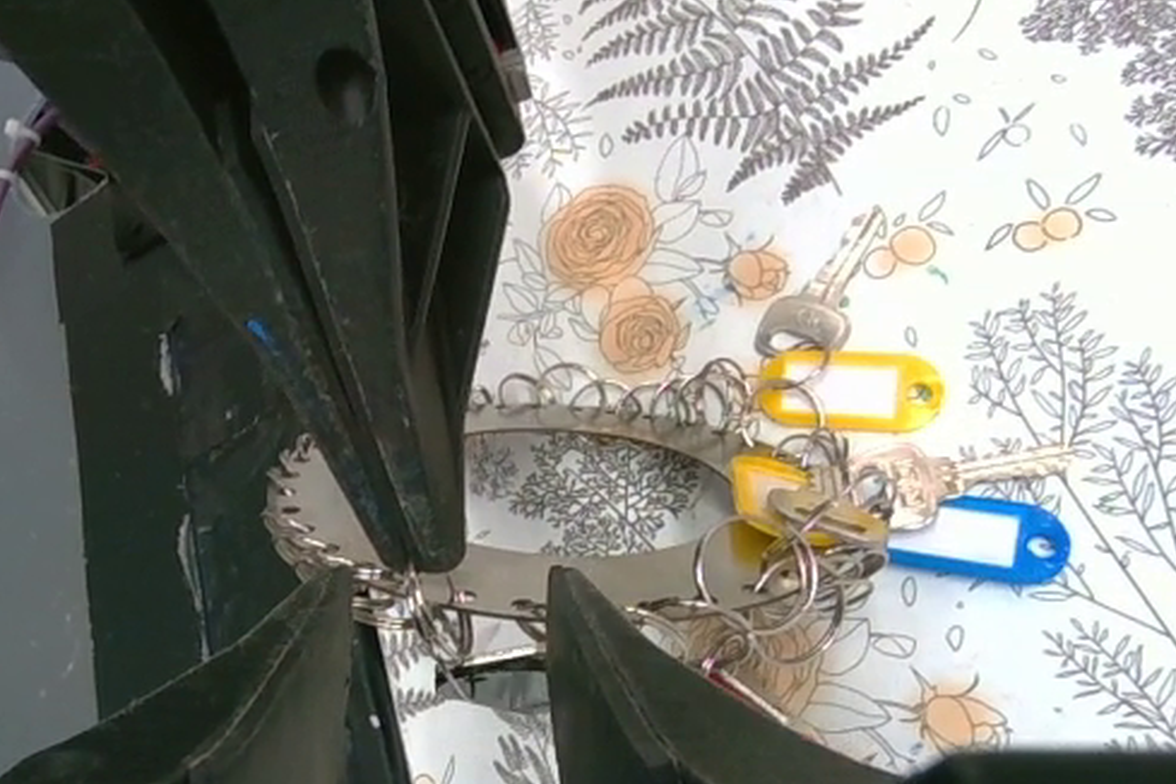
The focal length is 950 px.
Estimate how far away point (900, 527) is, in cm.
24.8
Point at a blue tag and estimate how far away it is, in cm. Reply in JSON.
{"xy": [992, 539], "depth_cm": 23.7}
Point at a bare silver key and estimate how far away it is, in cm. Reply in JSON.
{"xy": [804, 318], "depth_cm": 27.9}
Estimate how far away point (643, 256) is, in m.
0.310
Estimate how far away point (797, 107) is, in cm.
30.0
